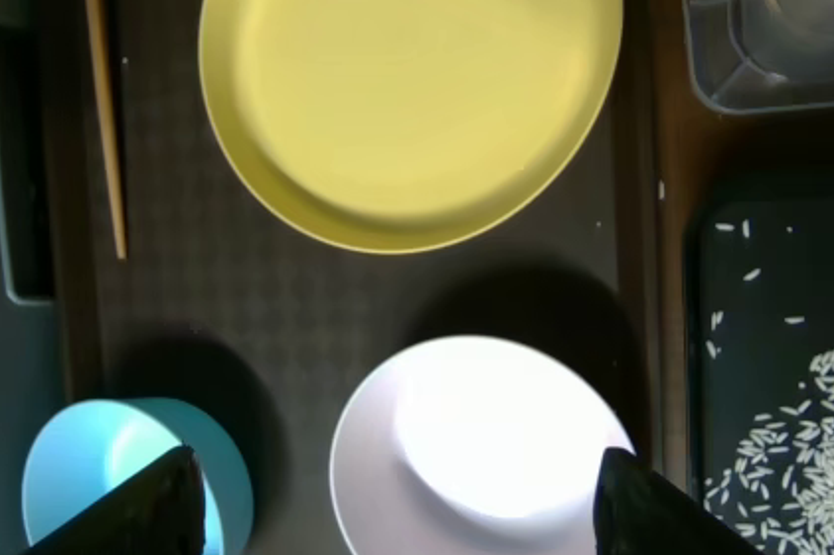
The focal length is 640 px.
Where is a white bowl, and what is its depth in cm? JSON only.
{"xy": [479, 429], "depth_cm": 28.3}
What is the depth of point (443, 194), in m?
0.282
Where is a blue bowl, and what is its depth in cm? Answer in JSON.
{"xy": [101, 441], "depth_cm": 34.0}
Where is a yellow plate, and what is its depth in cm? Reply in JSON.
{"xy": [412, 34], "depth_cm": 28.1}
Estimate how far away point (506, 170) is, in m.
0.270
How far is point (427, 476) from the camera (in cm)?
29.4
